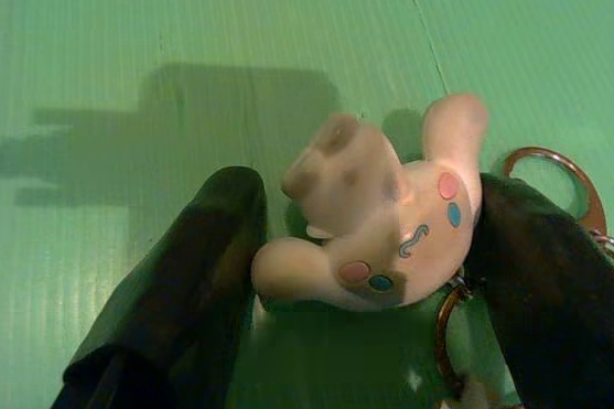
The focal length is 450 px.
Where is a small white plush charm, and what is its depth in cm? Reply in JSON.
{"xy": [396, 224], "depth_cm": 8.1}
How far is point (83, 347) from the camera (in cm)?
6.2
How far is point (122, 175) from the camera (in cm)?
9.9
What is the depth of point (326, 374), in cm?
8.8
